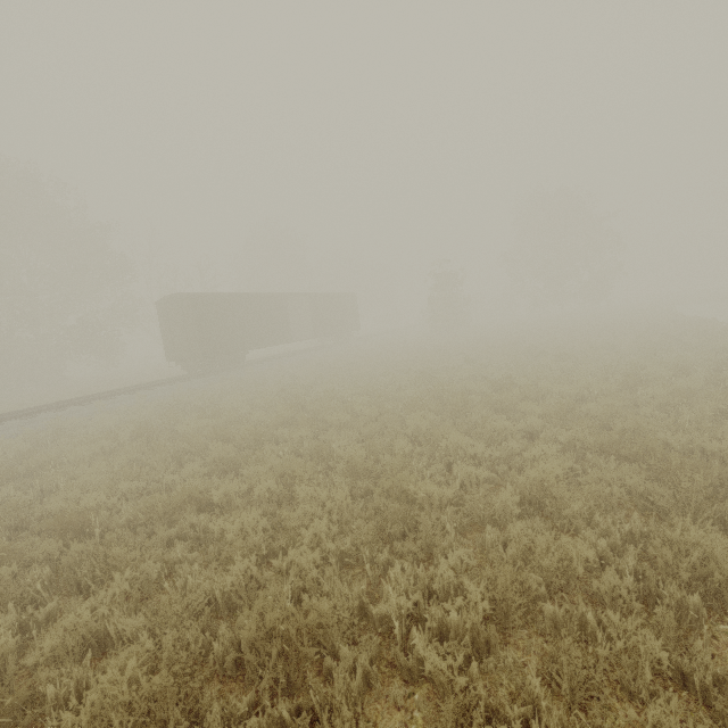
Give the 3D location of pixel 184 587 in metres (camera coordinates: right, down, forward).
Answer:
(-2.21, 2.75, 4.48)

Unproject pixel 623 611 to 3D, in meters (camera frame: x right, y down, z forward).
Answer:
(2.19, 2.08, 3.06)

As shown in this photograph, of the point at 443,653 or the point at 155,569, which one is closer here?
the point at 443,653

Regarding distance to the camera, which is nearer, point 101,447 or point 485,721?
point 485,721

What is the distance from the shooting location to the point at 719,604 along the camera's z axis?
10.5 ft

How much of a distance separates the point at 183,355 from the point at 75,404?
614 cm

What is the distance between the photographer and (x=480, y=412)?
9.23m

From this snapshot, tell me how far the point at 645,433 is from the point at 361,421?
5867 mm

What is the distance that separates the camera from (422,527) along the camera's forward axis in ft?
15.1

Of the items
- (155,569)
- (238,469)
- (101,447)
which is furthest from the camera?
(101,447)

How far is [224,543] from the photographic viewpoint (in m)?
5.14

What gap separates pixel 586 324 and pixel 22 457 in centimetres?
3142

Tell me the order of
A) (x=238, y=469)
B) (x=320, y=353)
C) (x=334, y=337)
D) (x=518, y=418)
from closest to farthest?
(x=238, y=469), (x=518, y=418), (x=320, y=353), (x=334, y=337)

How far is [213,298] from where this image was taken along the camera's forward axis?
21.5 metres

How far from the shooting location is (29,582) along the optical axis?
4.48 metres

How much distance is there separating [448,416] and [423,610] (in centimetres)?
645

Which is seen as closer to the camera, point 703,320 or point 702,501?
point 702,501

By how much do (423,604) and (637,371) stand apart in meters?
10.8

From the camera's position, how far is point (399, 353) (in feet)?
76.1

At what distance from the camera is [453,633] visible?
327 cm
